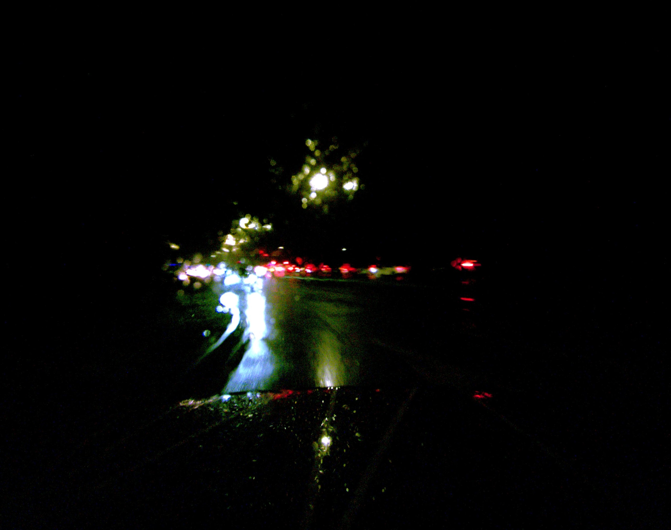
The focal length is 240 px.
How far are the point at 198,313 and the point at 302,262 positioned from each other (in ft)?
232

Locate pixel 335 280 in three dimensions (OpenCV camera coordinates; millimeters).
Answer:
(-20, 1387, 20838)

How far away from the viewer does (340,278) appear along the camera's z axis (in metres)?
21.0

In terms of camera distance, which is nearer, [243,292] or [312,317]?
[312,317]

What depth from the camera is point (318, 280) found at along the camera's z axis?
23.2m

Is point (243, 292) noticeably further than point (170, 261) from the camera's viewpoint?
No

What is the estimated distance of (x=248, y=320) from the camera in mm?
7638

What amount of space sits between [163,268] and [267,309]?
48.3 feet

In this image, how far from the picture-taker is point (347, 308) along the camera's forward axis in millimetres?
8603

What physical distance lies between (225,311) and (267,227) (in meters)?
40.1

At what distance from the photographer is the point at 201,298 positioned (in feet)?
40.6

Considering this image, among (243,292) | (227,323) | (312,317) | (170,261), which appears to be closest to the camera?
(227,323)

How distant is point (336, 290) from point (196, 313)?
25.1 ft

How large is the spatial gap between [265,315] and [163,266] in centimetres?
1538

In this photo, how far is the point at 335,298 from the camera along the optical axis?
1105cm

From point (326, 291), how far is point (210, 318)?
22.9ft

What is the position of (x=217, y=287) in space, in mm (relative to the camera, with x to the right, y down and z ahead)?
(-10278, 1940, 20752)

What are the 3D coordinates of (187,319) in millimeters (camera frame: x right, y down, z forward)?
(-4633, 1704, 7450)

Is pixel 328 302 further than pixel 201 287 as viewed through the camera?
No

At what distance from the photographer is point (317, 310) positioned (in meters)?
8.68

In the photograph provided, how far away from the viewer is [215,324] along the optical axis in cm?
660

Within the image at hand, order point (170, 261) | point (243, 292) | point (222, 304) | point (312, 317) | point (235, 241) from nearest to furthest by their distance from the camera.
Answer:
point (312, 317) → point (222, 304) → point (243, 292) → point (170, 261) → point (235, 241)

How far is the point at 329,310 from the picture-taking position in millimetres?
8783
